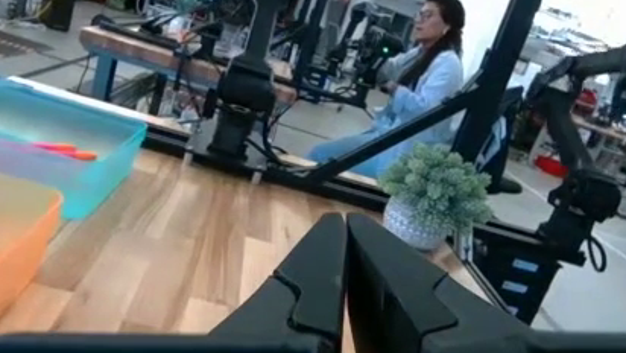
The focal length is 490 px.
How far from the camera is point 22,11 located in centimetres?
449.6

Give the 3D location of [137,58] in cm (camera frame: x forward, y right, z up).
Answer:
(171.8, -62.4, 41.9)

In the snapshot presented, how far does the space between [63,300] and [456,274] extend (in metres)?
0.482

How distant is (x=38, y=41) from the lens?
13.999 ft

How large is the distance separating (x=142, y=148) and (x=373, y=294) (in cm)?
71.7

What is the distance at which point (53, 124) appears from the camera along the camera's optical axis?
0.654 meters

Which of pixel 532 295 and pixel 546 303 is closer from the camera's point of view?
pixel 532 295

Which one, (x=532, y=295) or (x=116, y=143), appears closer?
(x=116, y=143)

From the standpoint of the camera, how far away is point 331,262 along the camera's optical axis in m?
0.081

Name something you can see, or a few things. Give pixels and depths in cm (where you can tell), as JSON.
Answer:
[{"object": "person", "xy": [427, 41]}, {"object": "potted plant", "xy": [435, 184], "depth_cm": 65.8}]

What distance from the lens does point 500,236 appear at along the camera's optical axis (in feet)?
2.770

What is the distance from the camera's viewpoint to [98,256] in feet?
1.475

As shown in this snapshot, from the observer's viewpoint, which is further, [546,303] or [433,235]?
[546,303]

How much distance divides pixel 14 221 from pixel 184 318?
0.528ft

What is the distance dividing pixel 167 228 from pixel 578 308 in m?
3.232

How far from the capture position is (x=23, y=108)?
2.125ft

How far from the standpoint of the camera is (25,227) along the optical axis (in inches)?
15.86

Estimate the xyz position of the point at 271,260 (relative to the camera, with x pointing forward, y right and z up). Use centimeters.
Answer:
(54.7, -4.6, -9.2)
